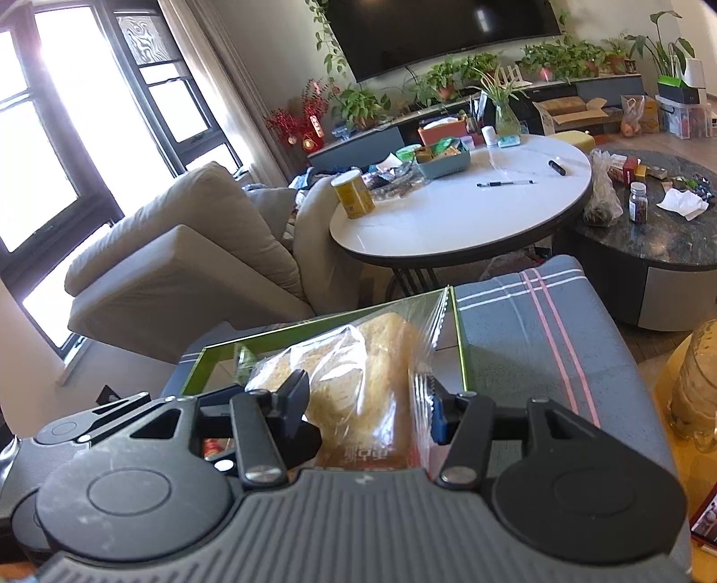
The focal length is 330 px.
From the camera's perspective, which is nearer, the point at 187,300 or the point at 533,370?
the point at 533,370

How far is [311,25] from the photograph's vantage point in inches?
68.72

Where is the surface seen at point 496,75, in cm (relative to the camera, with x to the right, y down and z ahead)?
(82.9, -137.5, 159.8)

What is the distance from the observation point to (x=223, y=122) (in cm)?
191.1

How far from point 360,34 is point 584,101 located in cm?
161.2

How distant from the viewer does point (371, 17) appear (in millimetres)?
1670

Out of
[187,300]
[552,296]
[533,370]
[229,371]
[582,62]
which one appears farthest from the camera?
[582,62]

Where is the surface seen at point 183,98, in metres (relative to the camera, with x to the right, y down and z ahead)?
(-1.221, -1.361, 1.732)

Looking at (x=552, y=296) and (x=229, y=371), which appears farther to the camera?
(x=229, y=371)

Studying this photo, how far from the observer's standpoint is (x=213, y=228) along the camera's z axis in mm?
557

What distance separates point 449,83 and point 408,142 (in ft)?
1.71

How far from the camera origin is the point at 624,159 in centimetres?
68.3

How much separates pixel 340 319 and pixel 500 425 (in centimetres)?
22.3

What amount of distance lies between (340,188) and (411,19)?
1.82m

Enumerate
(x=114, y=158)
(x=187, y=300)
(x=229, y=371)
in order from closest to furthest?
(x=229, y=371)
(x=187, y=300)
(x=114, y=158)

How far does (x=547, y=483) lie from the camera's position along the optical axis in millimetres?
48

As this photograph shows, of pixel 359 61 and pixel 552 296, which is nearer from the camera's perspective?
pixel 552 296

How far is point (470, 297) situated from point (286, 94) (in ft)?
7.98

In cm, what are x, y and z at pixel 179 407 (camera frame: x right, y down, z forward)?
(-5.1, 3.1, 8.0)

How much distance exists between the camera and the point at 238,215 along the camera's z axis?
1.927 feet

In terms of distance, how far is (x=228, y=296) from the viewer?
0.58 metres

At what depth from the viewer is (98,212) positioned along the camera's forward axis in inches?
42.22

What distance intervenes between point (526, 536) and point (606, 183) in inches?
33.35
